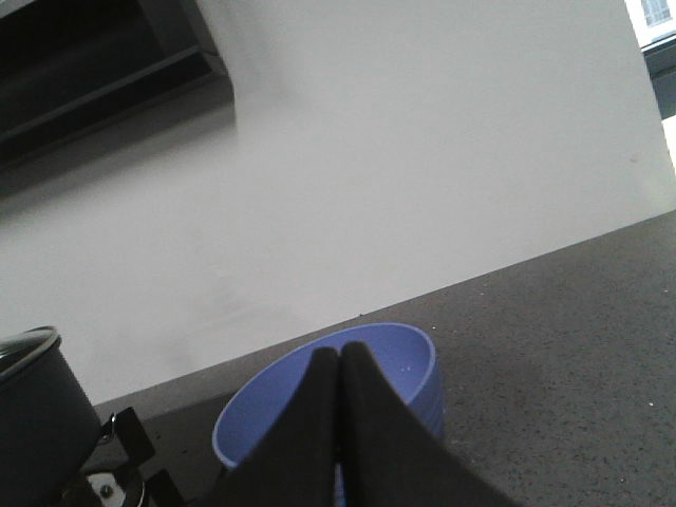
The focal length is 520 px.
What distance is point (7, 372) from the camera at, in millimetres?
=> Looks like 324 millimetres.
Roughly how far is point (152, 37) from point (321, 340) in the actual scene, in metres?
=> Close to 0.354 metres.
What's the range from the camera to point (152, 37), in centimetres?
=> I'd say 52.6 centimetres.
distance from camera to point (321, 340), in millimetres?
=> Depth: 407 millimetres.
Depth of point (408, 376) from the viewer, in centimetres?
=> Maybe 35.6 centimetres.
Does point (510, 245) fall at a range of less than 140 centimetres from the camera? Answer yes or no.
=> Yes
